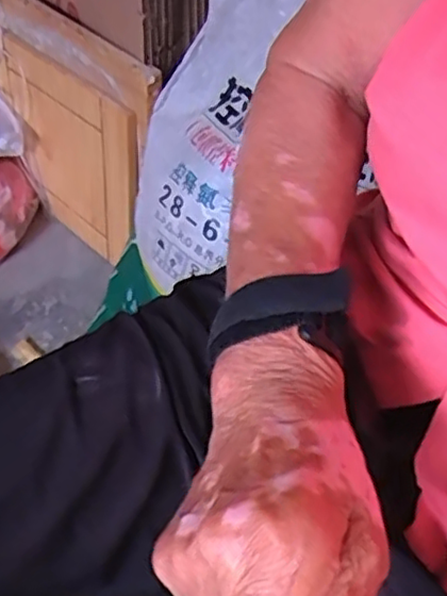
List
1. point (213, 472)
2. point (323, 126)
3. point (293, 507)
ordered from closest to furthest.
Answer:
1. point (293, 507)
2. point (213, 472)
3. point (323, 126)

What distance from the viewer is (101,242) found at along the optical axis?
1001 mm

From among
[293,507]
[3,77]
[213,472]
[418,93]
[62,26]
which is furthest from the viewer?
[3,77]

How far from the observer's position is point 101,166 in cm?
90.6

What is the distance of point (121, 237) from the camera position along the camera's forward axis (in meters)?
0.95

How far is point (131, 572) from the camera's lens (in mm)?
388

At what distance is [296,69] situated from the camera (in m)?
0.36

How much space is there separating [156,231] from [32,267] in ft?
1.23

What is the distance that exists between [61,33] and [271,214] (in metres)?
0.62

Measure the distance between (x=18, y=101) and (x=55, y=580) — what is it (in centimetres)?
73.3

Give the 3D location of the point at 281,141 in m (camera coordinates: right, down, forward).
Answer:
(0.031, -0.083, 0.349)

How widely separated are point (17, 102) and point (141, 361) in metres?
0.69

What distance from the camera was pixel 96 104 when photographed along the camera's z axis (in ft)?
2.69

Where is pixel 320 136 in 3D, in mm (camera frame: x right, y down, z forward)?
(51, -85, 347)

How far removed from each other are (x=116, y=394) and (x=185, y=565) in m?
0.14

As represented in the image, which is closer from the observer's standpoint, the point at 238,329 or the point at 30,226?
the point at 238,329

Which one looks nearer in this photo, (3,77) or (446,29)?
(446,29)

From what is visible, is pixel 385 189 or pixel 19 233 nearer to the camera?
pixel 385 189

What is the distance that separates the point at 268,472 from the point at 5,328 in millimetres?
793

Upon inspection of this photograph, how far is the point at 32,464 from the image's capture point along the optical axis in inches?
13.54

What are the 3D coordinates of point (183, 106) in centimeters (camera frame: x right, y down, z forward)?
(-4.4, -21.2, 72.5)

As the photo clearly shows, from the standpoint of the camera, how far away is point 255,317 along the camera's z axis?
291 millimetres

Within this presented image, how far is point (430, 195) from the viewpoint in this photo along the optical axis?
29.3cm
